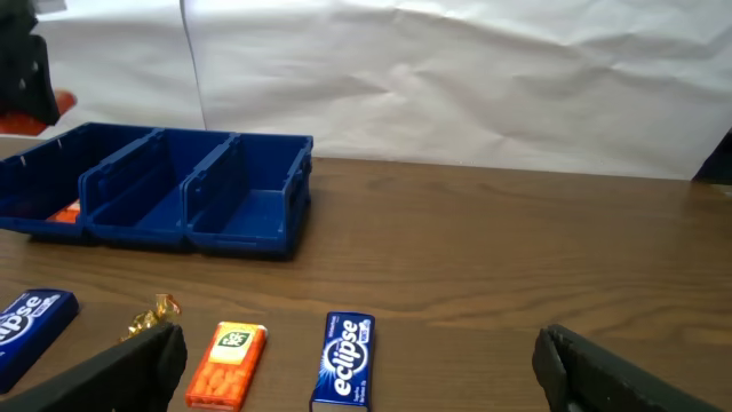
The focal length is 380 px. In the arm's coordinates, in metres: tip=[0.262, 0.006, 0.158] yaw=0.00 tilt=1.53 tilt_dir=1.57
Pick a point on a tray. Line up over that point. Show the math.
Tray: pixel (247, 188)
Where the gripper would land: below the picture
Gap right in the picture: about -0.156 m
Gap up in the picture: about 0.365 m
Picture right, in the arm's axes = (cos(yaw), sin(yaw)) = (cos(0.00), sin(0.00)) = (1.000, 0.000)
Picture up, in the arm's axes = (-sin(yaw), cos(yaw)) = (0.000, 1.000)
Move = gap right * picture right + gap up * picture up = -0.156 * (1.000, 0.000) + 0.365 * (0.000, 1.000) = (-0.156, 0.365) m
Goal = tip + move = (0.262, 0.006) + (-0.156, 0.365) = (0.106, 0.371) m
Length of the move = sqrt((-0.156)^2 + 0.365^2) = 0.397 m
Lined up before the move (within 0.02 m)? 0.397 >= 0.02, so no
